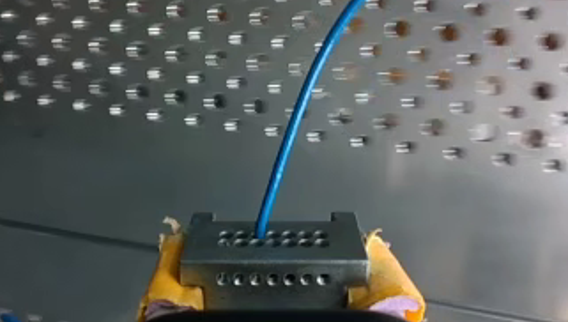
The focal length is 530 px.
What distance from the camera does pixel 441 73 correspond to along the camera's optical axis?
23.2 centimetres

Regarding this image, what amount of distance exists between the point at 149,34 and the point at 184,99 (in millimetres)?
35

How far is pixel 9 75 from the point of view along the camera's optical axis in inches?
10.70

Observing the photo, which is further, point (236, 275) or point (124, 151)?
point (124, 151)

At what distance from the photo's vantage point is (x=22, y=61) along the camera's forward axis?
26.9 cm

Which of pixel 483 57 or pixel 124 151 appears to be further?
pixel 124 151

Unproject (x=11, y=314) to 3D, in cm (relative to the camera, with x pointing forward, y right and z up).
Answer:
(29.5, -15.5, -8.7)

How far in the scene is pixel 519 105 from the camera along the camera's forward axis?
0.228 metres

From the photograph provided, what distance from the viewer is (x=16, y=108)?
0.274 m

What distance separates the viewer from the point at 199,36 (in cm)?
24.9

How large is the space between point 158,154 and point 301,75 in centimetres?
8.1

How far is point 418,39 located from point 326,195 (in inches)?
3.11

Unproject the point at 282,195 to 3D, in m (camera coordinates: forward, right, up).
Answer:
(0.253, -0.001, -0.016)

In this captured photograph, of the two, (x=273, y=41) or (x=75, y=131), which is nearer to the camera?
(x=273, y=41)

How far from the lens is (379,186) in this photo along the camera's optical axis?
0.799 ft

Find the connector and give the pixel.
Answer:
(276, 255)

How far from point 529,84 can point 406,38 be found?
0.054 metres

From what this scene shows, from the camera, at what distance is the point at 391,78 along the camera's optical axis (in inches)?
9.28
